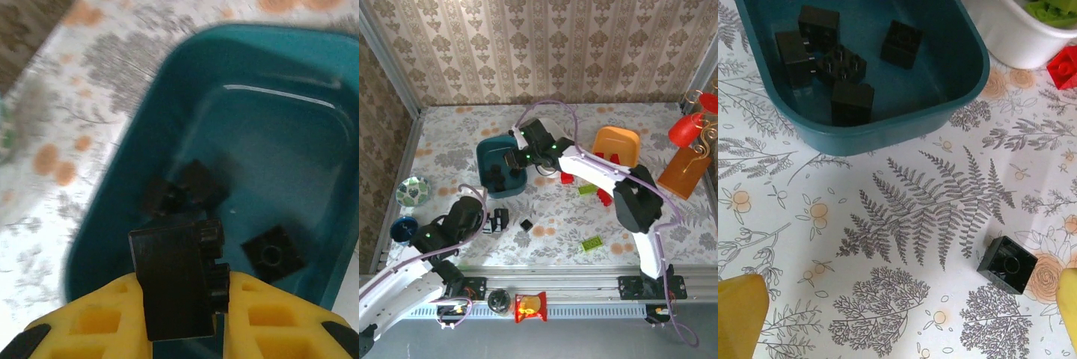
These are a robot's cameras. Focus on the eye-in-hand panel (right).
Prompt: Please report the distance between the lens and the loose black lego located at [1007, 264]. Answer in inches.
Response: 8.4 inches.

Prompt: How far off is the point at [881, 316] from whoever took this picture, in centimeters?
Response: 20.9 centimeters.

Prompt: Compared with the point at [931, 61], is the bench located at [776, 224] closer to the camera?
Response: Yep.

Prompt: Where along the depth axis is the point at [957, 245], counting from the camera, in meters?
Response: 0.236 meters.

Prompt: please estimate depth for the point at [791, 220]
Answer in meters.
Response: 0.221 meters.

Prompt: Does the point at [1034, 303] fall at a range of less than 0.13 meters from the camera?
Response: Nope.

